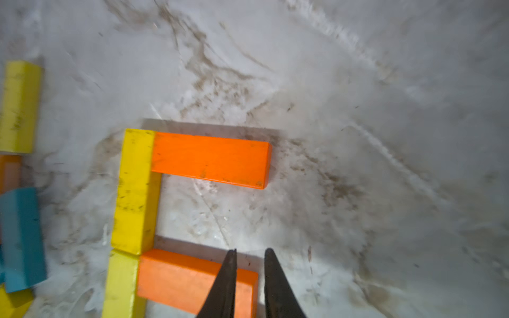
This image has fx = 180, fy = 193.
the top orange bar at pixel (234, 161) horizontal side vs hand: left
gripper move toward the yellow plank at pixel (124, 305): 0.096 m to the left, then 0.066 m down, then 0.011 m forward
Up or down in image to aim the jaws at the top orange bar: up
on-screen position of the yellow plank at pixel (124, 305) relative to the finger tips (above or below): below
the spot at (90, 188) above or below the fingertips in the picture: above
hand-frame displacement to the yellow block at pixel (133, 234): 0.091 m to the left, then 0.022 m down, then 0.034 m forward
